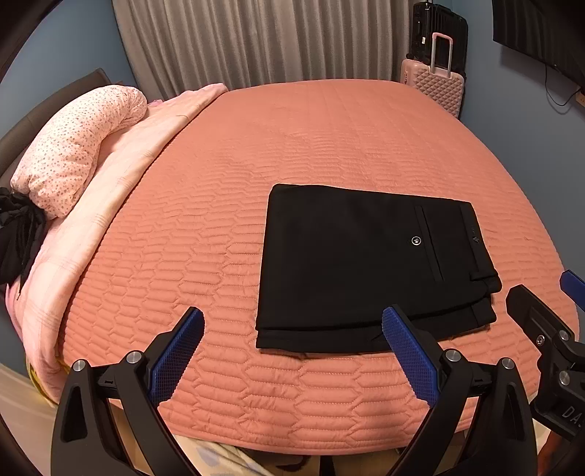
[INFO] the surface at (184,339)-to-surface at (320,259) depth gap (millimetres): 216
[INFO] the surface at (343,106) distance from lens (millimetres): 711
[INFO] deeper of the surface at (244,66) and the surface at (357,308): surface at (244,66)
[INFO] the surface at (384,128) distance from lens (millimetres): 576
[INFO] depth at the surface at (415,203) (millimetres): 348
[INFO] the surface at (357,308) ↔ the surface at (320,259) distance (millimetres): 83
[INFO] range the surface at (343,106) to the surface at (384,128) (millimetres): 231
